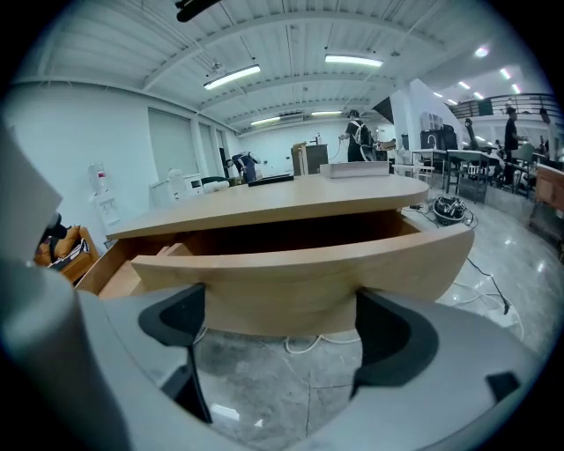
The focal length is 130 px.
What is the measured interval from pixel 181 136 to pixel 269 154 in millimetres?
3809

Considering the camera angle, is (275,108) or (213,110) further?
(275,108)

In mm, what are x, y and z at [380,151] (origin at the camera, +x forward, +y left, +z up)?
(3372, -3222, 2275)

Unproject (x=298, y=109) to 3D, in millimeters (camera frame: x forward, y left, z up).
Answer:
(4058, -686, 4227)

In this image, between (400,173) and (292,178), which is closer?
(292,178)

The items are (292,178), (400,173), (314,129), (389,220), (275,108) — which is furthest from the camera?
(314,129)

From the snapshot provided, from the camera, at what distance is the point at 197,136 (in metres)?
3.125

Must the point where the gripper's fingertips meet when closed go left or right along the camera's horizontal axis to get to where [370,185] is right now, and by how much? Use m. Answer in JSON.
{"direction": "right", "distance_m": 0.153}

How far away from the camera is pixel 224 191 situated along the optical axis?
1.490 ft

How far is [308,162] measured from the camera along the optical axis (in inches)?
63.68

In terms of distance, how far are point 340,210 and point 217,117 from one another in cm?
565.1

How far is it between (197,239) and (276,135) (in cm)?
647.9

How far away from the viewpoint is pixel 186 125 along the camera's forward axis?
281.4 centimetres

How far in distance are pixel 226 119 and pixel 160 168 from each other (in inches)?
137.64

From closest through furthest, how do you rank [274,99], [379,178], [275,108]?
[379,178], [274,99], [275,108]

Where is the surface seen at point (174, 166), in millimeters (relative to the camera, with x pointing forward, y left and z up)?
(2602, 2560, 1361)

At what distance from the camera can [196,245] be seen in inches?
8.19

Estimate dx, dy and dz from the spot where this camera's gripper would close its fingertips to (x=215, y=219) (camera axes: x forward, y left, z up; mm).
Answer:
(43, 70, 56)

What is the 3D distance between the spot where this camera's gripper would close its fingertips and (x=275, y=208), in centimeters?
7.5

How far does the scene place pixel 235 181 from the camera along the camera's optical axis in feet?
13.660

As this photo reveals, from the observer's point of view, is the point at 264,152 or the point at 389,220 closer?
the point at 389,220

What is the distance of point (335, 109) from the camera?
4034 millimetres

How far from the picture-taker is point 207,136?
3830 mm

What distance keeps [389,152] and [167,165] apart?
5591 millimetres

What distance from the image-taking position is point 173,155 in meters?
2.513

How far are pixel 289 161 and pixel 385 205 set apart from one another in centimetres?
628.3
